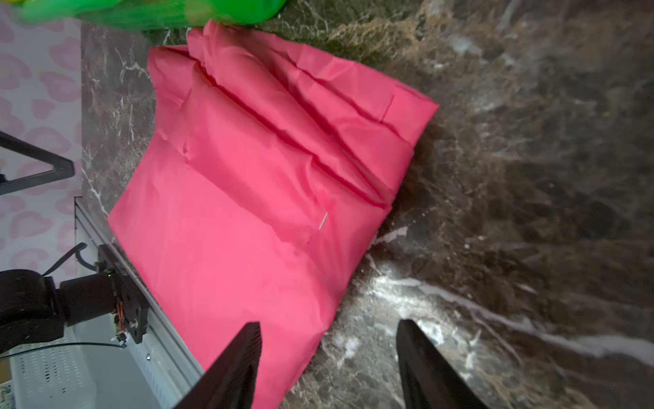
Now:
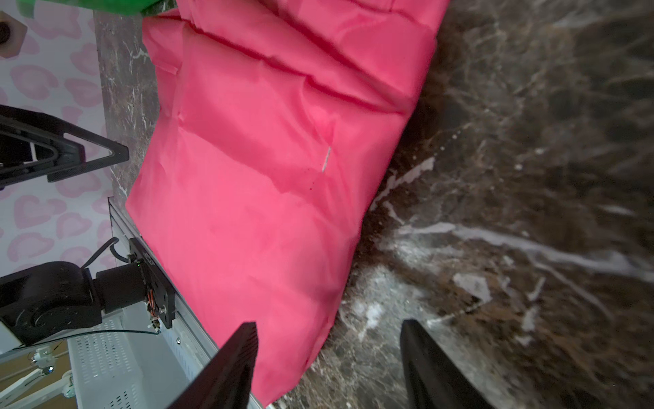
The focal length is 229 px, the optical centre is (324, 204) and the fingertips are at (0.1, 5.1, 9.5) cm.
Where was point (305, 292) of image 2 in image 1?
[295, 327]
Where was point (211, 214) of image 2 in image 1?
[208, 247]
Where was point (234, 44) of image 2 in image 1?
[248, 107]
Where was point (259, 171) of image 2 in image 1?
[262, 219]
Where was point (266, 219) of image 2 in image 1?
[266, 260]
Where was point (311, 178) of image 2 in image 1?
[309, 233]
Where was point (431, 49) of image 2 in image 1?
[409, 158]
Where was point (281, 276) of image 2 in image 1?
[276, 312]
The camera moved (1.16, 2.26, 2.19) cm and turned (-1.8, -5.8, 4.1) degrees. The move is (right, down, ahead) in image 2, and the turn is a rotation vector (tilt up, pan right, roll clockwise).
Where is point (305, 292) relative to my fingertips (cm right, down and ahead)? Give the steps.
In image 1: (295, 327)
Lens distortion: small, but non-square pixels can throw off triangulation
Estimated depth ~ 11.5 cm
Right of the camera ~ -0.9 cm
Down from the camera ~ 4.1 cm
Offset = (right, down, depth) - fingertips = (-0.9, 4.1, 11.5) - (0.1, 5.1, 9.5) = (-1.0, -1.0, 2.0) cm
Between the fingers? no
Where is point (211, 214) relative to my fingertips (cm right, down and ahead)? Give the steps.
In image 1: (208, 247)
Lens distortion: small, but non-square pixels can throw off triangulation
Estimated depth ~ 15.4 cm
Right of the camera = (x - centre x) * depth / focal length = (211 - 324) * 15.4 / 229 = -7.6 cm
Down from the camera = (y - centre y) * depth / focal length = (214 - 204) * 15.4 / 229 = 0.7 cm
Offset = (right, down, depth) - fingertips = (-7.6, 0.7, 15.4) - (0.1, 5.1, 9.5) = (-7.7, -4.4, 5.9) cm
Between the fingers? no
